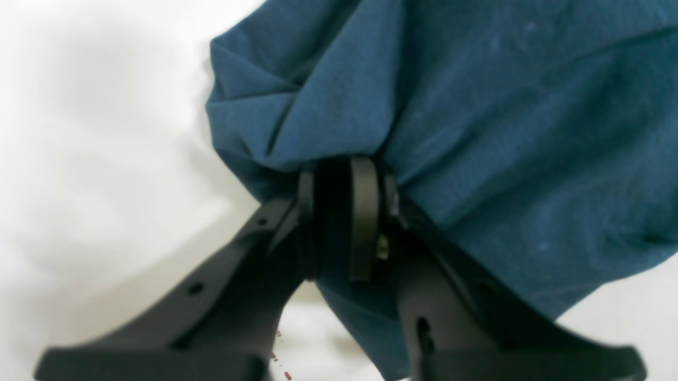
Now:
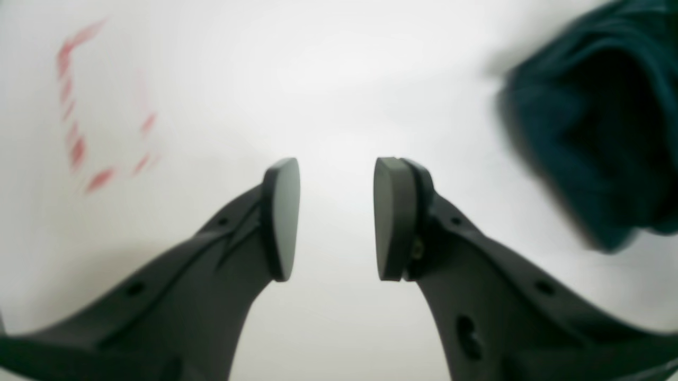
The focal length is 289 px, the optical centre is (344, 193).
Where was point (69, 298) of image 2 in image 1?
out of view
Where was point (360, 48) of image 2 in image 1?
out of view
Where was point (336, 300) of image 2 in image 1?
out of view
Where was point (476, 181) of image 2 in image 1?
hidden
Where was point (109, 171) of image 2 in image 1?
out of view
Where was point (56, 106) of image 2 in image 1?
out of view
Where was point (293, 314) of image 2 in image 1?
out of view
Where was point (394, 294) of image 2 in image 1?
out of view
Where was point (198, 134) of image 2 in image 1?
out of view
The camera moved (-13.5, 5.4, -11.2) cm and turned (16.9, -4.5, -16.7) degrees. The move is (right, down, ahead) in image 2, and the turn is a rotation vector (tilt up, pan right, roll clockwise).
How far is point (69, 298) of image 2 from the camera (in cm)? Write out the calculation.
Match in image 1: out of view, so can't triangulate
Depth by eye ≈ 26.5 cm
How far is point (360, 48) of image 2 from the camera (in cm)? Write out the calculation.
Match in image 1: out of view, so can't triangulate
Depth by eye ≈ 24.4 cm
